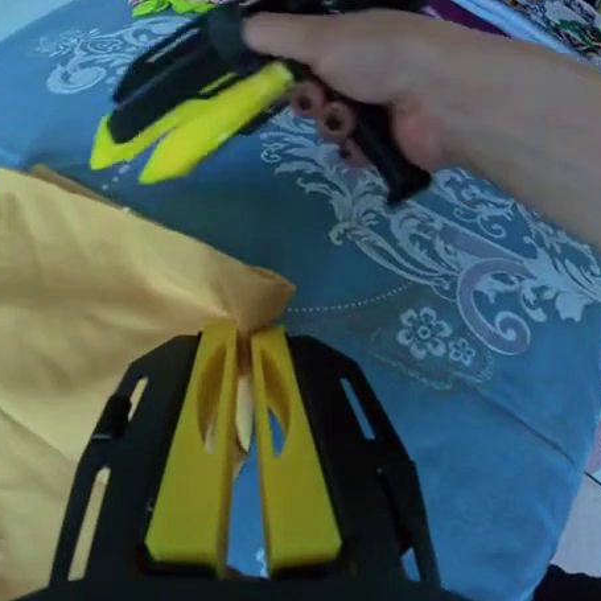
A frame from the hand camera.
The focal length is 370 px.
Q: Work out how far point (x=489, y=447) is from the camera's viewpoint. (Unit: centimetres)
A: 23.3 cm or so.
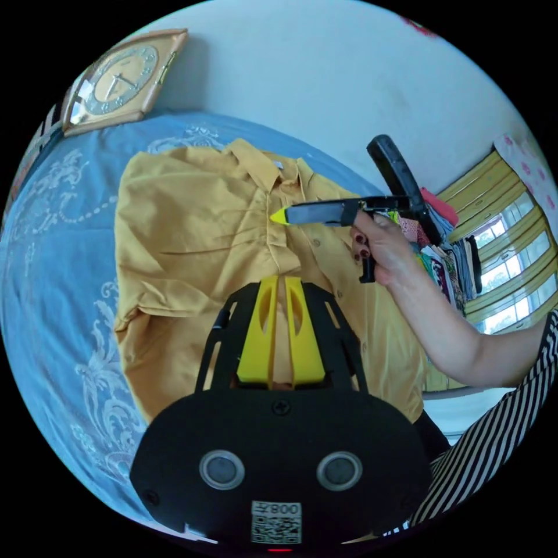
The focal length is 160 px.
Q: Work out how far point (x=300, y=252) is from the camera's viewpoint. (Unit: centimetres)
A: 28.7 cm or so.
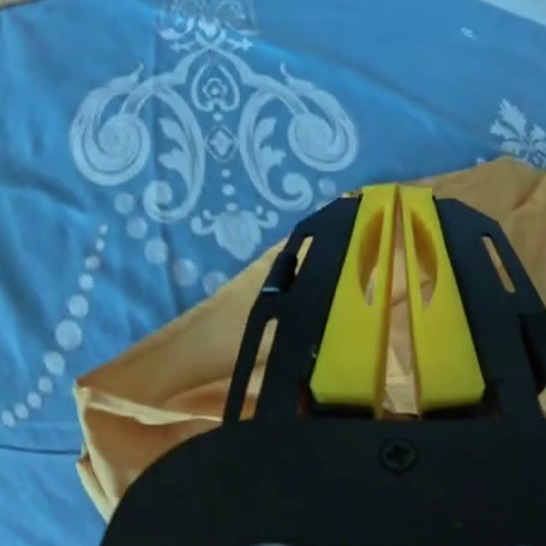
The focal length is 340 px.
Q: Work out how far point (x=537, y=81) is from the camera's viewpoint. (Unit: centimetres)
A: 39.0 cm or so.
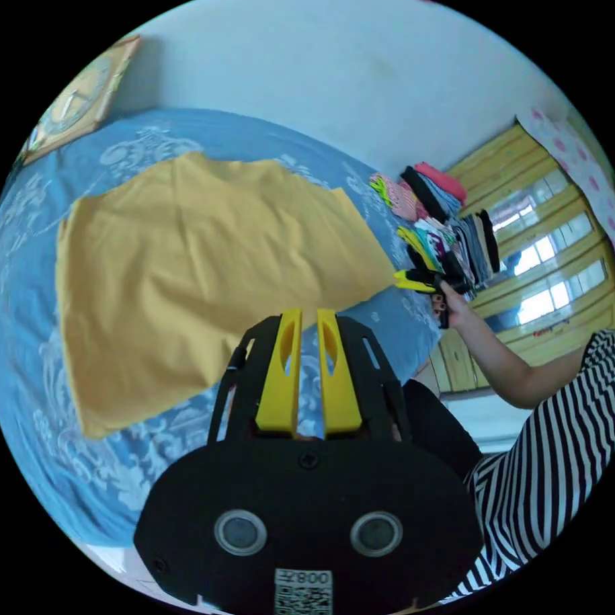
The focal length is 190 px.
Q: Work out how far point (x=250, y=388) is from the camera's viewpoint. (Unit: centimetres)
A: 7.2 cm or so.
